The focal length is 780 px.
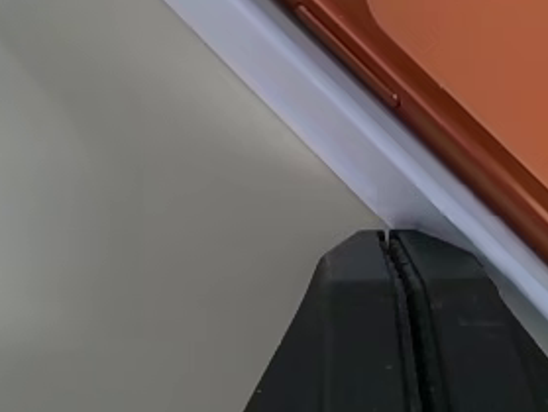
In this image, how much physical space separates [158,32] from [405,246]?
51mm

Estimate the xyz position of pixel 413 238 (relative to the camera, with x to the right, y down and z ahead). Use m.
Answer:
(0.016, 0.004, 0.089)

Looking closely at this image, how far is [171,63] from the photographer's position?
11.2 centimetres

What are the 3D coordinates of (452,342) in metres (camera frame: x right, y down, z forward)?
(0.016, 0.012, 0.067)

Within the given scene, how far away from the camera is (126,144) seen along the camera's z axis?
11.0 cm

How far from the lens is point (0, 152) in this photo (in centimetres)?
10.8

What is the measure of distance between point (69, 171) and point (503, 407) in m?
0.069

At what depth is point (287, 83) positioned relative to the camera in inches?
3.80

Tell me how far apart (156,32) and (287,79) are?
28 mm

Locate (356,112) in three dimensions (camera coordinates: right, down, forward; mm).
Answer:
(9, -11, 87)

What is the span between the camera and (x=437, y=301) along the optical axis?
7.4 cm

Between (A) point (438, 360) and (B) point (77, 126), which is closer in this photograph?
(A) point (438, 360)

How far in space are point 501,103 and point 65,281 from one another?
60 millimetres

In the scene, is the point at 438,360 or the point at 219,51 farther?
the point at 219,51

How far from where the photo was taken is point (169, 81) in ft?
0.367

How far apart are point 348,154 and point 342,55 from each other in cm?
1.4

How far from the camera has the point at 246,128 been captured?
111 millimetres

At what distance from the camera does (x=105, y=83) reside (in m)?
0.111

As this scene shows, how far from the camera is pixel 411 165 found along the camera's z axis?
8.6cm

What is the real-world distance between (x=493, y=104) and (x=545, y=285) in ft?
0.069
